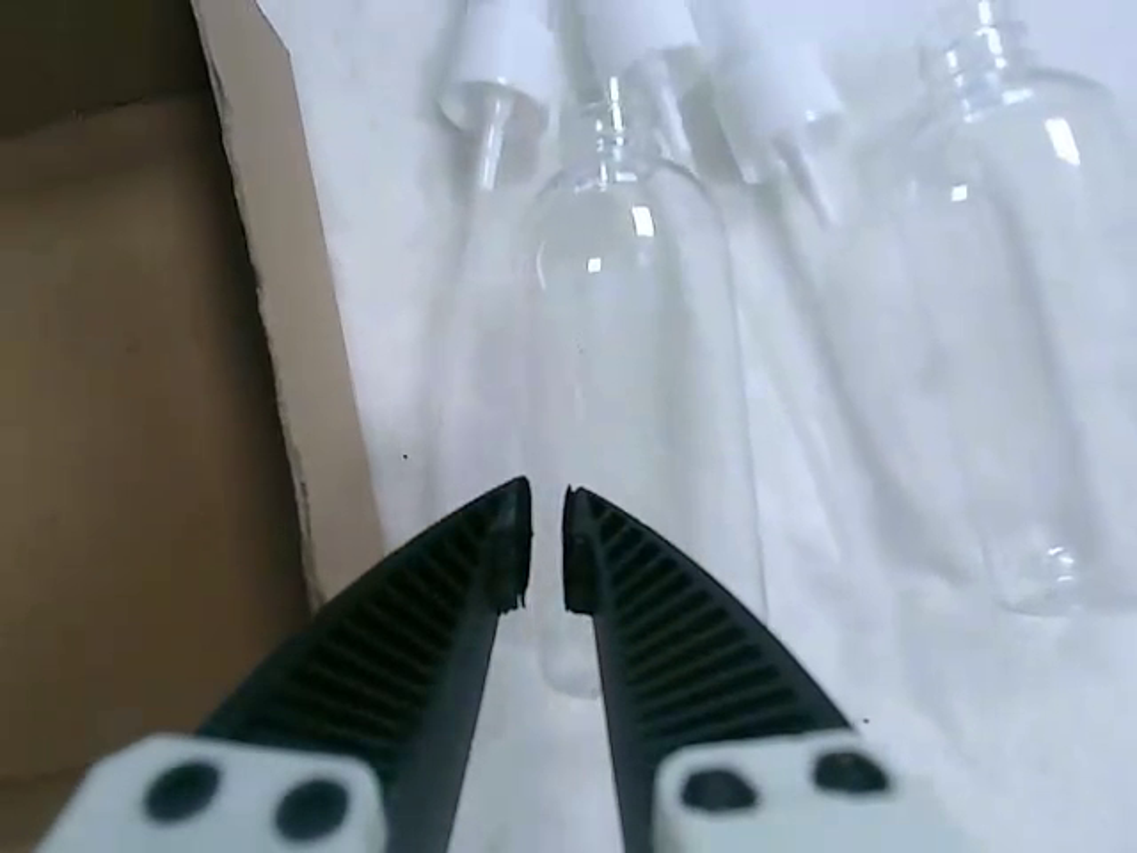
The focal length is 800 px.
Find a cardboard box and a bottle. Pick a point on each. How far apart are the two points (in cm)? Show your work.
Cardboard box: pixel (155, 537), depth ≈ 18.0 cm
Bottle: pixel (633, 386), depth ≈ 17.9 cm
Offset in the image plane ≈ 11.2 cm
Depth offset = 18.0 - 17.9 = 0.1 cm
Total distance = sqrt(offset in the image plane^2 + depth offset^2) = sqrt(11.2^2 + 0.1^2) = 11.2 cm
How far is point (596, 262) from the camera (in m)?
0.18
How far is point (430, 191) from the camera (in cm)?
18.7
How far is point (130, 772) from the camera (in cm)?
7.3
